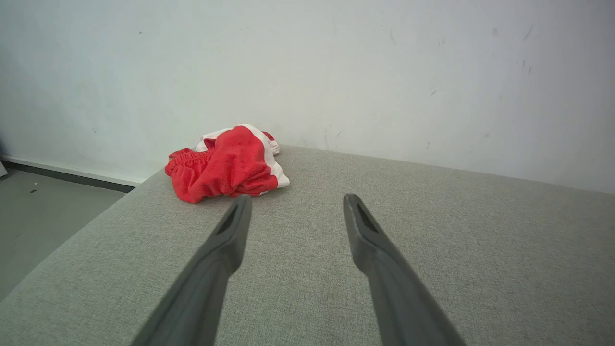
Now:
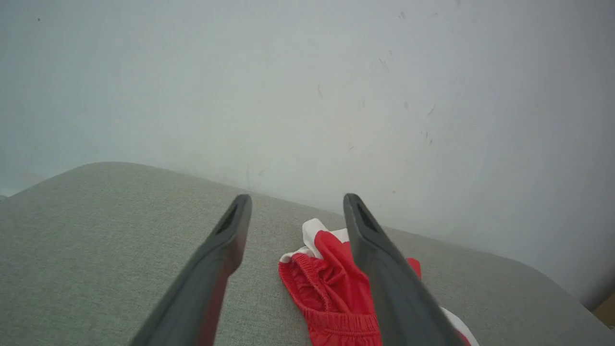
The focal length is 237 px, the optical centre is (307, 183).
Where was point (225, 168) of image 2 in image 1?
[305, 135]
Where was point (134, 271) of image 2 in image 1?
[262, 213]
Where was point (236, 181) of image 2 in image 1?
[316, 145]
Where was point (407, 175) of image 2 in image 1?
[500, 113]
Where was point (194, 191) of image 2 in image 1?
[287, 154]
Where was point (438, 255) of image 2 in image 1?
[546, 195]
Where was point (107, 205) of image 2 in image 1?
hidden
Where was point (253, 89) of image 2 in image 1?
[323, 51]
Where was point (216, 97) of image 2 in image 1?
[290, 68]
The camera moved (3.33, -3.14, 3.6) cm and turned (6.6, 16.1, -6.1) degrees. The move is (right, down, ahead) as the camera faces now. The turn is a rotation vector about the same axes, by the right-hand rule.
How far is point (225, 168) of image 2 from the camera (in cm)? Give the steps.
Same point in image 1: (305, 135)
Lens distortion: small
With the camera's turn undone = (305, 135) rotated by (-6.6, -16.1, 6.1) degrees = (241, 158)
Parallax in x = 241 - 225 = 16 px
Pixels from centre = 241 - 307 = -66 px
Depth = (focal length × move right - pixels from centre × move ahead) / parallax = (237 × 3.33 - (-66) × 3.6) / 16 = (789.21 - (-237.6)) / 16 = 1026.81 / 16 = 64.2 cm
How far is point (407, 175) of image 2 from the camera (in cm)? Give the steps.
Same point in image 1: (500, 113)
Lens distortion: too large to triangulate
Estimated depth ≈ 62.7 cm
